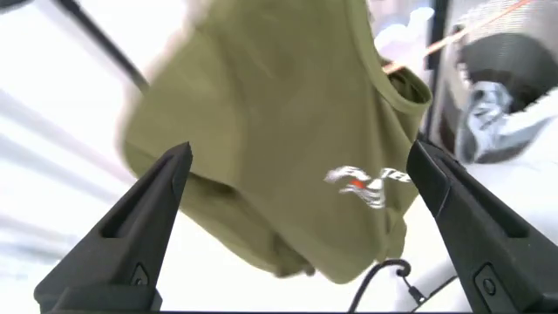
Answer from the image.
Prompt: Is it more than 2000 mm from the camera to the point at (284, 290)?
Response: Nope.

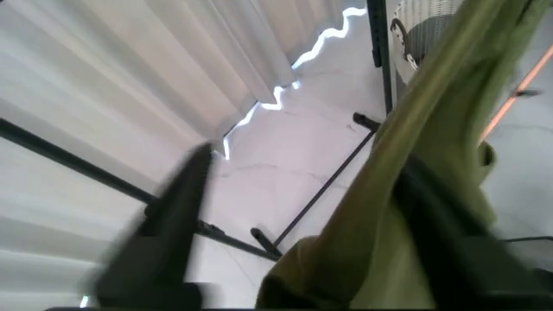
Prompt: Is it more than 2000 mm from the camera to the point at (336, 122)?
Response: Nope.

